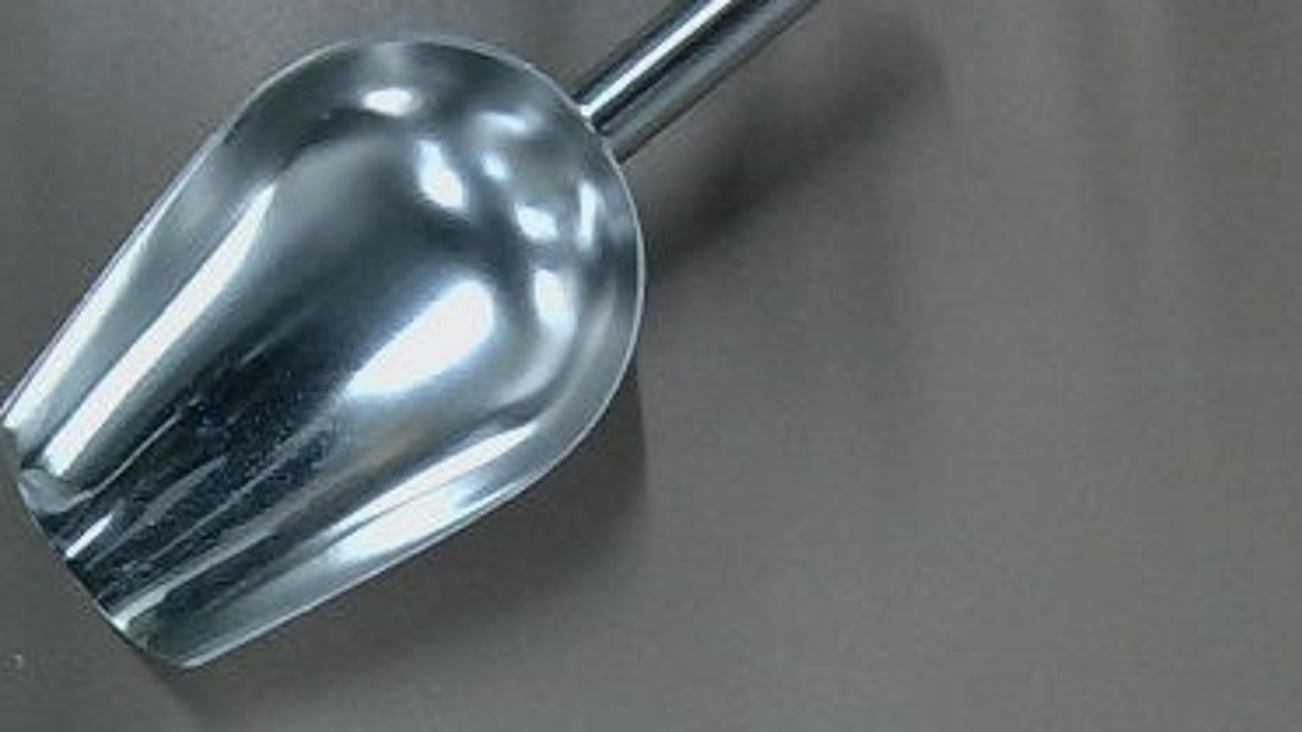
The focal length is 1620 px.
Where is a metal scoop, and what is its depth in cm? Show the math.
Location: (362, 327)
Opposite edges: (369, 44), (639, 314)
Size in the image = sqrt((639 - 369)^2 + (314 - 44)^2) = 382 px
Real size: about 7.6 cm
Distance from the camera = focal length * real size / size in the image = 1620 * 7.6 / 382 = 32.2 cm
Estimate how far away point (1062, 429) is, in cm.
35.4
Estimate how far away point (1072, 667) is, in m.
0.35
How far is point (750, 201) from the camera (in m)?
0.36
